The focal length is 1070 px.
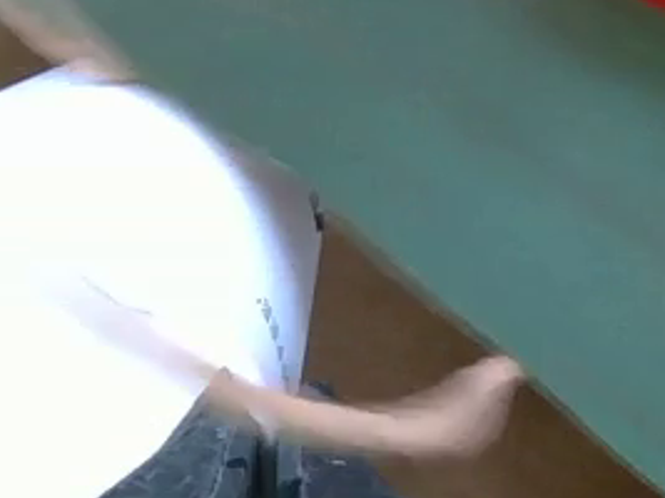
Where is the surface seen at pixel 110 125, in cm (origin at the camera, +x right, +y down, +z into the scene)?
(-3.1, -1.7, 14.9)

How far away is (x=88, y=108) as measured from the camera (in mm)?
150

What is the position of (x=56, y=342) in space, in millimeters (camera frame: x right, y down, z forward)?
(-32, 11, 122)

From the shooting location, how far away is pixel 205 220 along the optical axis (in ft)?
0.467

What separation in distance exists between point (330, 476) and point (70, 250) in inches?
1.65

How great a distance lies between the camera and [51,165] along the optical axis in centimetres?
13.1

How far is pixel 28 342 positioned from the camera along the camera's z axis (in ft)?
0.398

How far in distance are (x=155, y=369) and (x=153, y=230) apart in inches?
0.77

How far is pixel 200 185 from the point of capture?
0.485 feet

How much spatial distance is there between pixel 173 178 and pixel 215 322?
0.026 metres

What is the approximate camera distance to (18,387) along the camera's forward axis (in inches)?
4.81

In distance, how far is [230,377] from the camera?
4.95 inches

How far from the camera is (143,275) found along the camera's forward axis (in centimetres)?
12.6

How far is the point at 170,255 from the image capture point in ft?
0.433

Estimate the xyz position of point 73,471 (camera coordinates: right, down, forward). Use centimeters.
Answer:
(-3.0, 2.6, 12.3)
